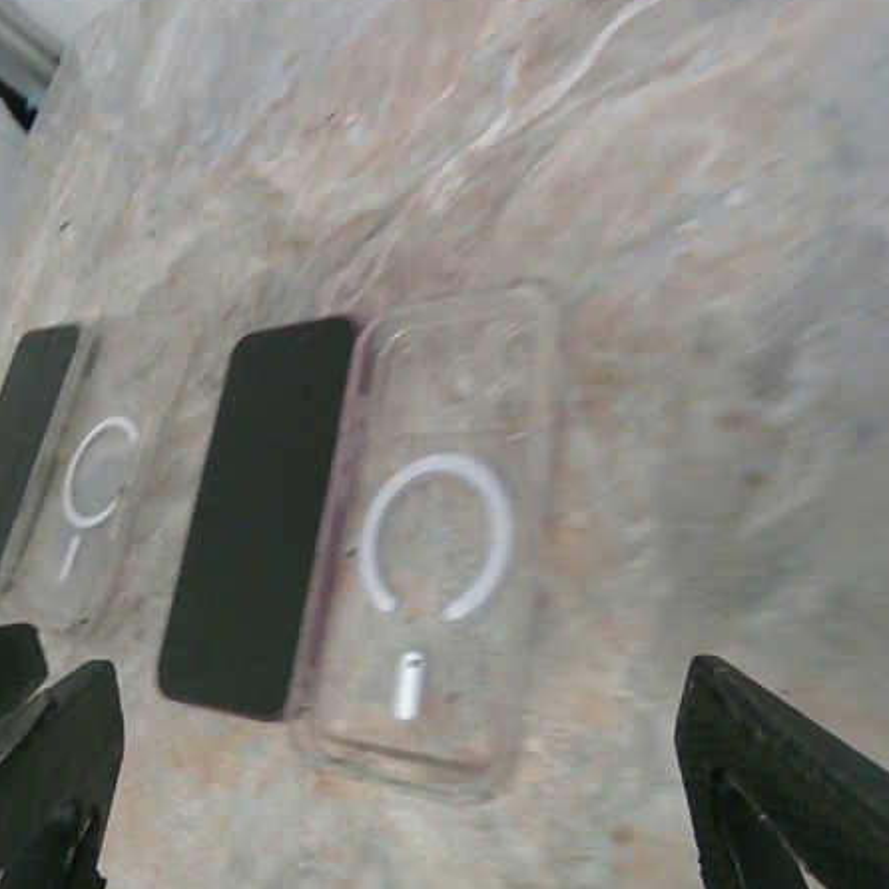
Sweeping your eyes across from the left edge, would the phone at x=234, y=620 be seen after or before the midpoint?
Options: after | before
before

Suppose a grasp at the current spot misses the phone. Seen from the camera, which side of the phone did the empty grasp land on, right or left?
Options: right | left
right

